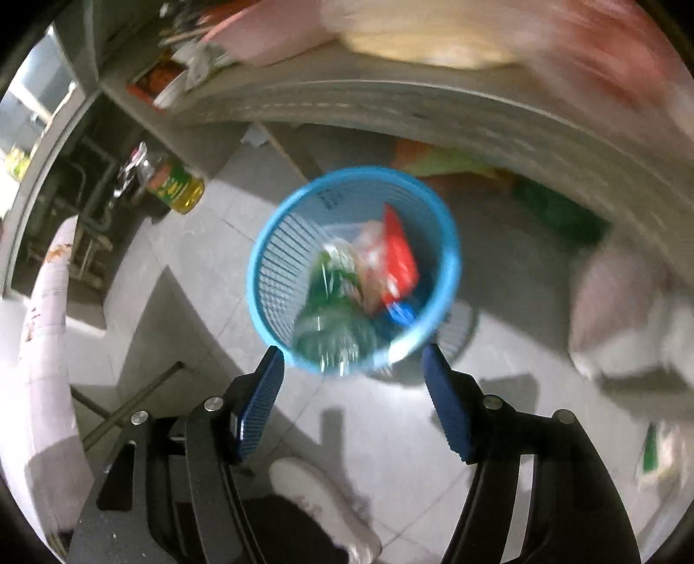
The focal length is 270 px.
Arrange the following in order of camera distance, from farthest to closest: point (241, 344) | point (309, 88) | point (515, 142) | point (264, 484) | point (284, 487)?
point (241, 344)
point (264, 484)
point (284, 487)
point (309, 88)
point (515, 142)

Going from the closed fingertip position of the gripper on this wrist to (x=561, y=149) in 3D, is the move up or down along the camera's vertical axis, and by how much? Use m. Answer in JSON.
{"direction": "up", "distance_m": 0.120}

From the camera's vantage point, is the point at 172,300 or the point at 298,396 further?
the point at 172,300

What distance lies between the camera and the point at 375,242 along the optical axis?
0.347 meters

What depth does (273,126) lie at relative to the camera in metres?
0.378

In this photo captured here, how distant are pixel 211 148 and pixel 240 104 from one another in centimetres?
67.0

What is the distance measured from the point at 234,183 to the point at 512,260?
85.8cm

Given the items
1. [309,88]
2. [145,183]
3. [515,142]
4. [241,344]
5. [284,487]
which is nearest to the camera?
[515,142]

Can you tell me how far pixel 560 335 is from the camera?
0.346 m

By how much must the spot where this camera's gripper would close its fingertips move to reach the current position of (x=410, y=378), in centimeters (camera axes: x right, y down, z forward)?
(9.4, 11.7, 28.9)

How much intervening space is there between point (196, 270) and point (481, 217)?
77.6 centimetres

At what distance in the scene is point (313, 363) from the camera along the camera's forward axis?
24.6cm

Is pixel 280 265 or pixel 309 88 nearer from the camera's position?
pixel 309 88

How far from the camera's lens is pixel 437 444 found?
363 millimetres

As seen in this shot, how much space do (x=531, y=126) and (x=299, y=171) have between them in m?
0.435

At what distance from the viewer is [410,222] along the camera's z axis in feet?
1.133

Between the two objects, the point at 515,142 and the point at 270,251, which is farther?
the point at 270,251

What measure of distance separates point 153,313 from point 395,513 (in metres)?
0.937

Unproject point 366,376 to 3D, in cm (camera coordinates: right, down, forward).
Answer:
(2.3, 15.7, 44.4)

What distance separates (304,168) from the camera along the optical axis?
0.475 meters

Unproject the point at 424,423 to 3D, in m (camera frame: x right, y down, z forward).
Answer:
(0.116, 0.225, 0.384)

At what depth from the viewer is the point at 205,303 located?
25.52 inches

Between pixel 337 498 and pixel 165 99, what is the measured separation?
99.7 centimetres

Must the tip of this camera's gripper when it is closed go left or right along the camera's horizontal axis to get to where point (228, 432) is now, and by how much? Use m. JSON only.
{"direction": "left", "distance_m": 0.041}

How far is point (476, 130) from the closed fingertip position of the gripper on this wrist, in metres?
0.171

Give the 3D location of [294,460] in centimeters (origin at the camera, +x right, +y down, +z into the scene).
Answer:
(-10.3, 30.3, 38.3)

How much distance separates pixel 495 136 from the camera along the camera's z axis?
0.470 ft
